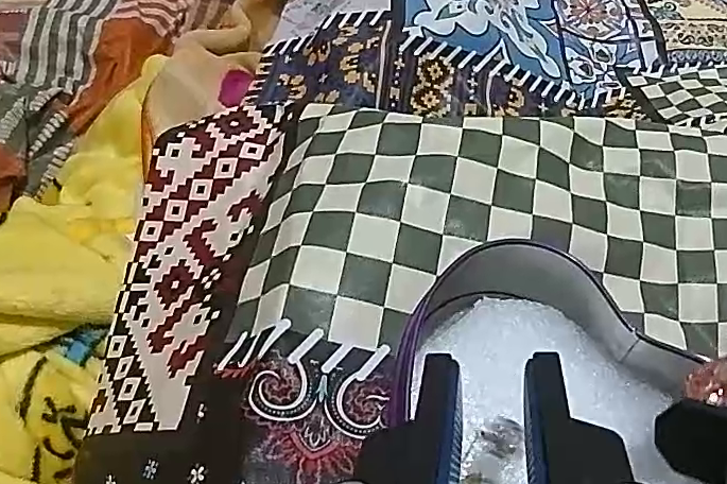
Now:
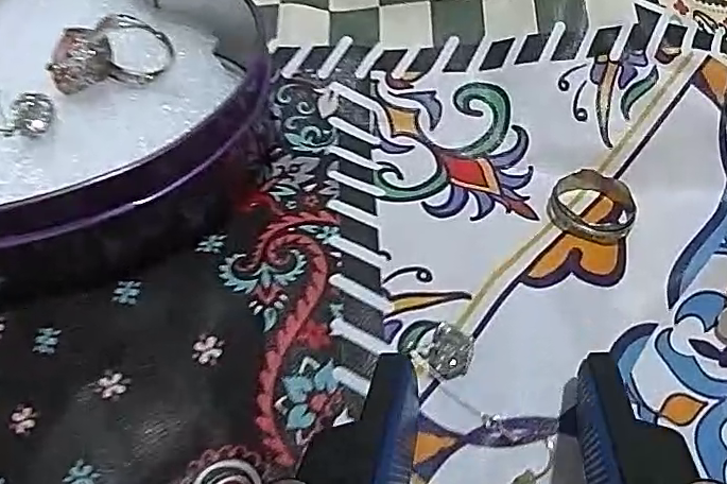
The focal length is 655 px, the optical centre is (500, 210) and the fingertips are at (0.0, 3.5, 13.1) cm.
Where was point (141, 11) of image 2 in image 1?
[604, 361]
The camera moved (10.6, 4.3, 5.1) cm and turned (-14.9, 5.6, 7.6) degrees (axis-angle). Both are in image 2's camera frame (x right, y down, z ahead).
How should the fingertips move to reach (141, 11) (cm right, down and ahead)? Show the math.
Match in image 1: (604, 361)
Lens distortion: too large to triangulate
Depth by eye ~ 13.5 cm
Right of the camera ~ -8.6 cm
Down from the camera ~ -4.8 cm
Offset = (right, down, depth) - fingertips = (-8.6, -4.8, 13.5) - (0.0, 3.5, 13.1) = (-8.6, -8.3, 0.4) cm
Between the fingers? no
